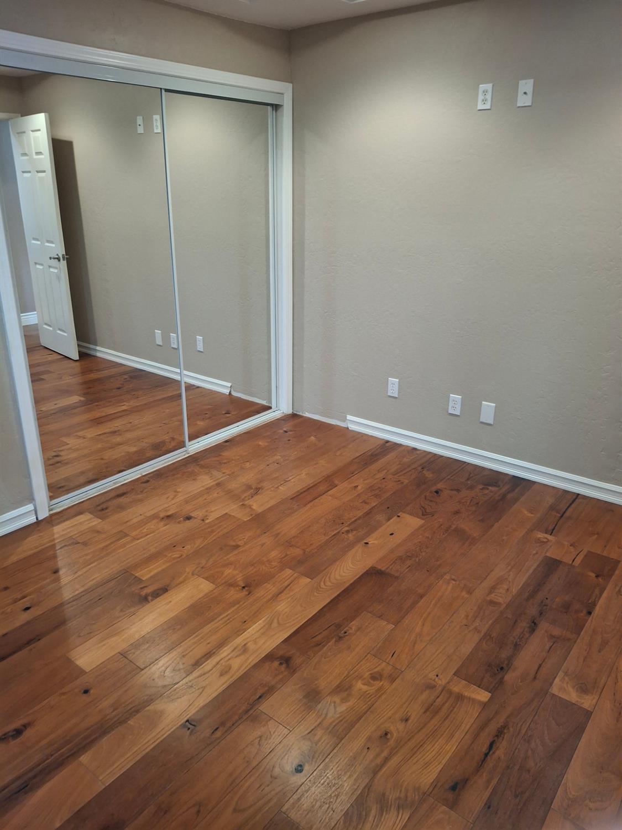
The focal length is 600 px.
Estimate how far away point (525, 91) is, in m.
2.848
